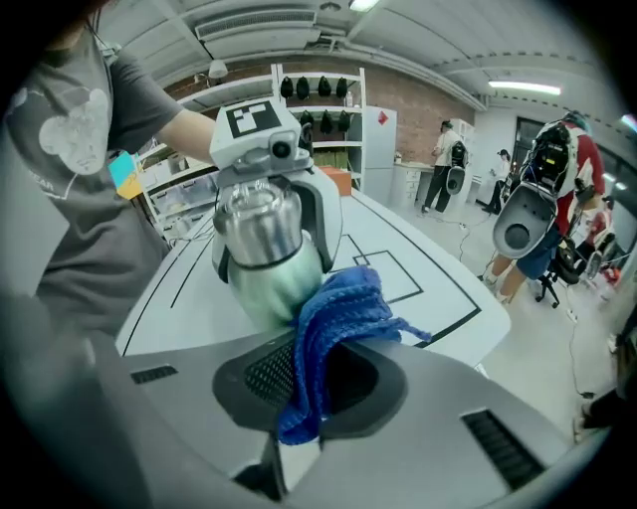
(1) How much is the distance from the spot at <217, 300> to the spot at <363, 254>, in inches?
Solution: 9.2
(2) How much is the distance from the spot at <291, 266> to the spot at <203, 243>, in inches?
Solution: 14.0
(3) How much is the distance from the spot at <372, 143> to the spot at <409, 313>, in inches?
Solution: 89.2
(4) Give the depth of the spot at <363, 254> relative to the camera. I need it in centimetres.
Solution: 24.3
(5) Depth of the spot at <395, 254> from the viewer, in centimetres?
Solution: 23.6
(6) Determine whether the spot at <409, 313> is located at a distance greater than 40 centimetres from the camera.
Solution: No
